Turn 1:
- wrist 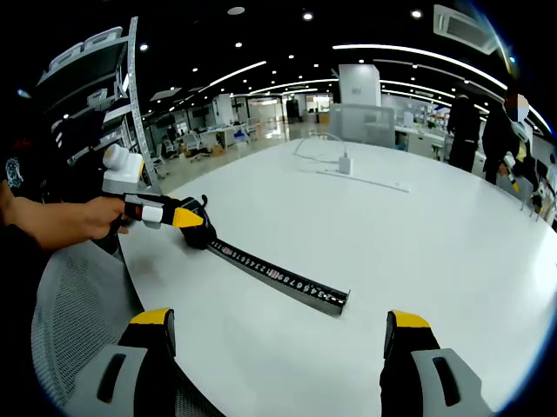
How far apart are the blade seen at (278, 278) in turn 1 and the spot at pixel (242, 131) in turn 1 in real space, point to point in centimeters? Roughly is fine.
I'd say 492 cm.
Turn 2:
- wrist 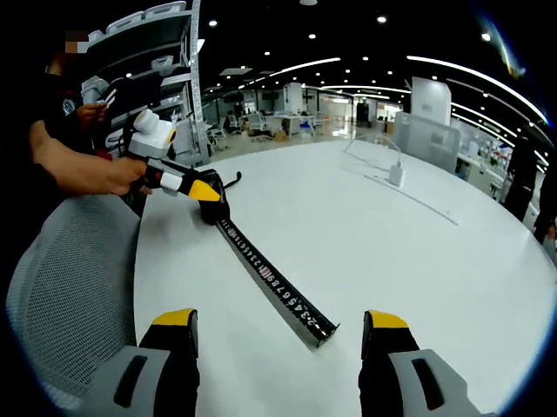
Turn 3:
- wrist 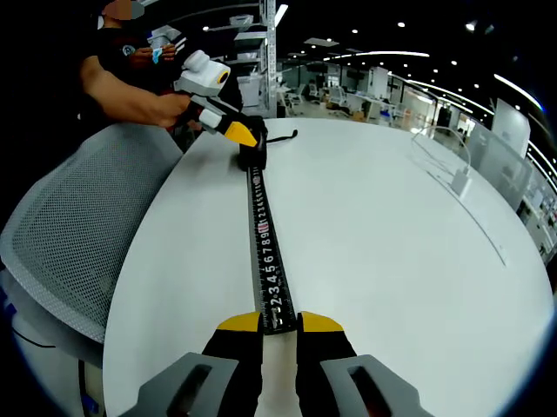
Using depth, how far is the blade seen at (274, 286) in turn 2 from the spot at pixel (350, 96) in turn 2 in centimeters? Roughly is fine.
About 611 cm.
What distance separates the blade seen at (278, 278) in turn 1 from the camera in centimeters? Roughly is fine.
I'd estimate 24 cm.
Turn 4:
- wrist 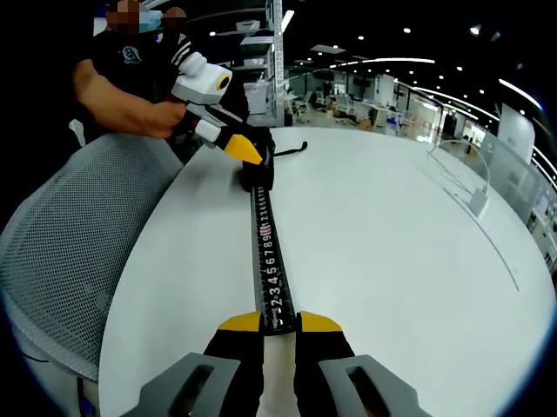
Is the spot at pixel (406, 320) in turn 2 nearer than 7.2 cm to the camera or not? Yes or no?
no
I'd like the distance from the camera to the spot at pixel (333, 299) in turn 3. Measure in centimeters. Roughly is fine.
Somewhere near 14 cm.
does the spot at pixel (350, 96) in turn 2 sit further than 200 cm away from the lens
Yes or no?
yes
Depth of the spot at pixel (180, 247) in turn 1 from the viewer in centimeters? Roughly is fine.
Estimated at 32 cm.
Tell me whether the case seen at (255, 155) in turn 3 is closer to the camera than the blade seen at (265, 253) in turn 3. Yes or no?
no
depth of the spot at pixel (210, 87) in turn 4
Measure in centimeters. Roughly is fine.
About 18 cm from the camera.
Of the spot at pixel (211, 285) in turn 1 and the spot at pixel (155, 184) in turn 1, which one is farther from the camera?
It would be the spot at pixel (155, 184) in turn 1.
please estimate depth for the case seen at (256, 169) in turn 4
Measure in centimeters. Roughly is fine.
Roughly 24 cm from the viewpoint.
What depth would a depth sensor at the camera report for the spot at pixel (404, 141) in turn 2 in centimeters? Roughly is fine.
Maybe 84 cm.
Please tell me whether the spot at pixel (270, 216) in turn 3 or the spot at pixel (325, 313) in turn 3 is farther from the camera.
That's the spot at pixel (270, 216) in turn 3.
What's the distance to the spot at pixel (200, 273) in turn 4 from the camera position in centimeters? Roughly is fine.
I'd estimate 16 cm.
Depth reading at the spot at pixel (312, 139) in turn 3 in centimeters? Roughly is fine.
Its depth is about 41 cm.
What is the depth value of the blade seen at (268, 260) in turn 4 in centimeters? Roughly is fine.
Maybe 16 cm.
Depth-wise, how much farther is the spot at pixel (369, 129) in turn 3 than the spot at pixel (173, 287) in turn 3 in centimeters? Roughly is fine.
Just about 42 cm.
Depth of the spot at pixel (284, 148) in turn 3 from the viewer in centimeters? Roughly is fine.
Its depth is about 37 cm.
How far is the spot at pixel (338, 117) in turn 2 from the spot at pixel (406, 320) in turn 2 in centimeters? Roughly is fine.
It's about 567 cm.
